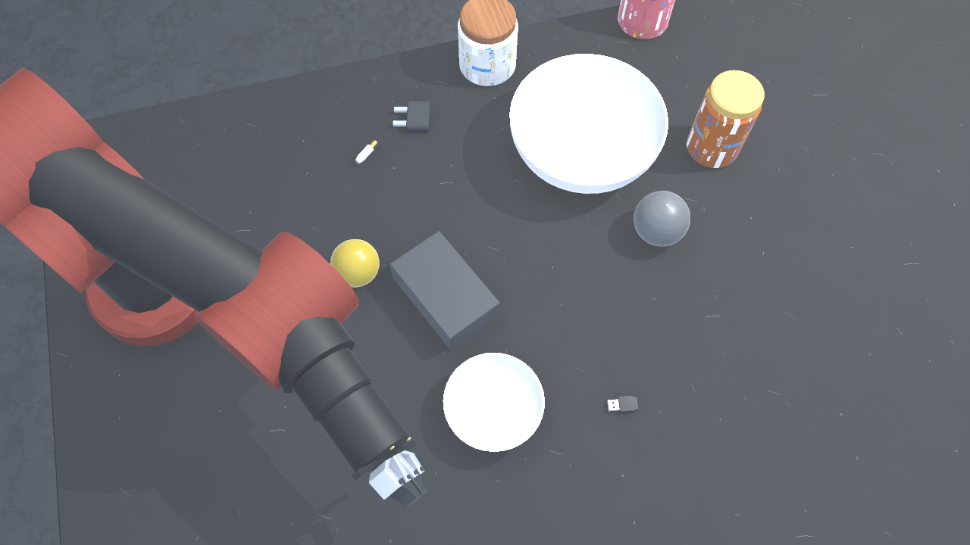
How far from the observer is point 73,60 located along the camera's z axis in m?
2.028

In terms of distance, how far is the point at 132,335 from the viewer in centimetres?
92.9

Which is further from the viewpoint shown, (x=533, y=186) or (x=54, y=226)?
(x=533, y=186)

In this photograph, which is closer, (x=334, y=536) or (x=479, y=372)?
(x=334, y=536)

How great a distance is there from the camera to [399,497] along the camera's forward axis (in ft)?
2.486

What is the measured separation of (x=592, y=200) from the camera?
1.039 metres

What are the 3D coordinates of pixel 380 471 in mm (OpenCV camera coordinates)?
(-95, 180, 746)

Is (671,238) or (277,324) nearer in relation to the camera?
(277,324)

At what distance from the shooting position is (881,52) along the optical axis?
1.136 metres

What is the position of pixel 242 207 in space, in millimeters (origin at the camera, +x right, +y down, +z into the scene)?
(-304, -81, 1034)

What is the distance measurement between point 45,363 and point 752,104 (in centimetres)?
147.9

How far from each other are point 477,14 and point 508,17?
0.129 ft

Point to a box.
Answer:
[445, 290]

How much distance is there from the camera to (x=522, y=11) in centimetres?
209.3

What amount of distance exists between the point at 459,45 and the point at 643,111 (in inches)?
9.90

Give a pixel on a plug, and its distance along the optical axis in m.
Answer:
[365,152], 1.056 m

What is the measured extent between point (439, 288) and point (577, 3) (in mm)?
1387

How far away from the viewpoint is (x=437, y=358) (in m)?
0.953

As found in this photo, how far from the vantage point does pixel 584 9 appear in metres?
2.096
